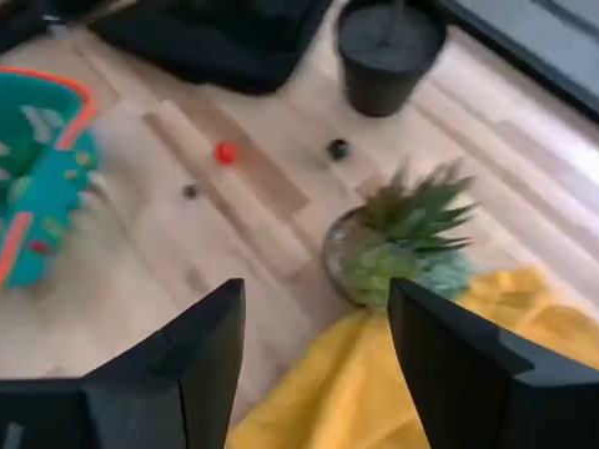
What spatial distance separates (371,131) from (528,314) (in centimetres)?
25.9

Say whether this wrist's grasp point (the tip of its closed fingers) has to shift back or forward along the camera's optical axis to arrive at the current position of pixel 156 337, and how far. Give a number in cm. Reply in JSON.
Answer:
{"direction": "back", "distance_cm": 3.9}

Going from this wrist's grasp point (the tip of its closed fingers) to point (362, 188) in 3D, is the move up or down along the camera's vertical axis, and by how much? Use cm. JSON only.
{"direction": "up", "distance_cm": 5.9}

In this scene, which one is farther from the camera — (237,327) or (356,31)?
(356,31)

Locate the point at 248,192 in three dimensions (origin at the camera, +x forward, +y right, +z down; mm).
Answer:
(461, -58, -36)

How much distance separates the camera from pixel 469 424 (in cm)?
6.9

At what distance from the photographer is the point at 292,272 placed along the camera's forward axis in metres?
0.42

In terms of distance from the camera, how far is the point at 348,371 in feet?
1.20

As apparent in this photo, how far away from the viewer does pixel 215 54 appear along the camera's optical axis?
0.51 m

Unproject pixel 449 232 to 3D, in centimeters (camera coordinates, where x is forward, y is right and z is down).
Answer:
(44.1, 16.2, 0.9)

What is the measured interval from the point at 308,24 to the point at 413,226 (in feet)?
1.10

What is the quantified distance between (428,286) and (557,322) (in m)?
0.15

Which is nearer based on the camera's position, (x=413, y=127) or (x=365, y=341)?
(x=365, y=341)

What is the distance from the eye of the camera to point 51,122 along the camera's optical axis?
451 mm

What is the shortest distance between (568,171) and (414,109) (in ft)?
0.62

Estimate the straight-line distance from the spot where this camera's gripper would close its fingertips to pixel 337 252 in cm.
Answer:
25.7

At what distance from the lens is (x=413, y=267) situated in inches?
13.55

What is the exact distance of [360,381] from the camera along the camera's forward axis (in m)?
0.36

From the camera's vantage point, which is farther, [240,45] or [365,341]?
[240,45]

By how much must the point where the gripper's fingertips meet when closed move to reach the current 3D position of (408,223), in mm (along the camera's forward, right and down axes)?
(226, 83, -19)

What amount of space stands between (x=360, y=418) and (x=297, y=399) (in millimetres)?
57

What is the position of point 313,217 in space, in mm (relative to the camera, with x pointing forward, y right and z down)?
(449, 15, -8)

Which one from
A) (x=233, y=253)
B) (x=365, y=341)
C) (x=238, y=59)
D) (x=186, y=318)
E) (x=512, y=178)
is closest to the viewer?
(x=186, y=318)

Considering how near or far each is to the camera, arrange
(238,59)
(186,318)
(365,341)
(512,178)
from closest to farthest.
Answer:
1. (186,318)
2. (365,341)
3. (512,178)
4. (238,59)

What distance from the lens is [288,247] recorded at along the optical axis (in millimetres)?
436

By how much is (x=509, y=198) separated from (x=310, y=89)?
0.889ft

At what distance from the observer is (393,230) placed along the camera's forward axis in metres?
0.35
